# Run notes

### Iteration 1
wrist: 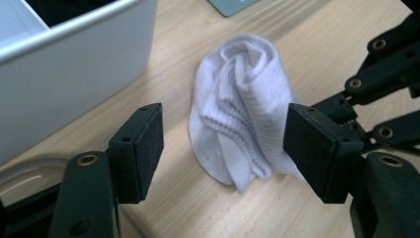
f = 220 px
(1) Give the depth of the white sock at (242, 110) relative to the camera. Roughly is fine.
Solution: 0.13 meters
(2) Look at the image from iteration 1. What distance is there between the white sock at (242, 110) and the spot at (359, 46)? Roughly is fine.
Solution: 0.21 meters

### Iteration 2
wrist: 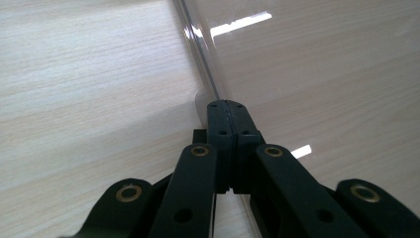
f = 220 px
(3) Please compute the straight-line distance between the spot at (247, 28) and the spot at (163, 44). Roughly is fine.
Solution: 0.05 meters
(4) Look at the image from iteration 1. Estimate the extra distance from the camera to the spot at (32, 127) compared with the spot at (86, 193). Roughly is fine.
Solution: 0.05 meters
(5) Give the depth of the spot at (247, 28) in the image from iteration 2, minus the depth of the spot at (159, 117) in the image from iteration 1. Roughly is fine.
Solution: 0.04 meters
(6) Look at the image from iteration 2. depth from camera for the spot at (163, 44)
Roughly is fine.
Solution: 0.12 meters
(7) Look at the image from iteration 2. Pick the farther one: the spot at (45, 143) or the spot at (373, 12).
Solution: The spot at (373, 12)
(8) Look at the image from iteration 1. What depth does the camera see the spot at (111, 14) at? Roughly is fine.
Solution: 0.08 meters
